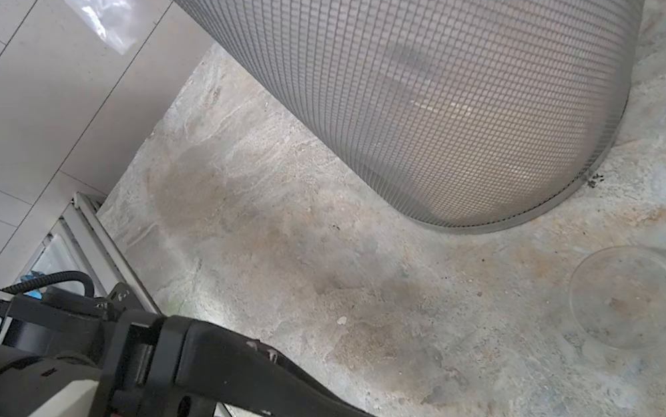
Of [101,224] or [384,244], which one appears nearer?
[384,244]

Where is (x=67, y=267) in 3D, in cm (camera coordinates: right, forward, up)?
(-37.6, 63.8, -8.0)

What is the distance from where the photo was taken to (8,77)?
0.590 metres

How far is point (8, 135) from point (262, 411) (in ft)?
2.099

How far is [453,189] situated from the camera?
301 mm

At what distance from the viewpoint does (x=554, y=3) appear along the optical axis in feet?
0.625

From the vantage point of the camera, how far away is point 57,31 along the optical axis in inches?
23.76

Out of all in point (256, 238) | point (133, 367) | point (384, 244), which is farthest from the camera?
point (256, 238)

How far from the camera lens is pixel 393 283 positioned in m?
0.378

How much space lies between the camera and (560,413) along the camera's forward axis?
0.925ft

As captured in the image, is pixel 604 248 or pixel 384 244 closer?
pixel 604 248

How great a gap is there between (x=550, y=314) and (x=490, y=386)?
63 mm

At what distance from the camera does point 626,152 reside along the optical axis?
326 millimetres

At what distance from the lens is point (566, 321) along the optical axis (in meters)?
0.301

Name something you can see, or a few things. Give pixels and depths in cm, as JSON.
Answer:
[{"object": "loose lid", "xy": [627, 295], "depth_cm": 28.9}]

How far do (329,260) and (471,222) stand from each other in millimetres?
138

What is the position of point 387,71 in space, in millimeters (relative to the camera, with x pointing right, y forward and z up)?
(23, 199, 54)

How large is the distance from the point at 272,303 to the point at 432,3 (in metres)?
0.323
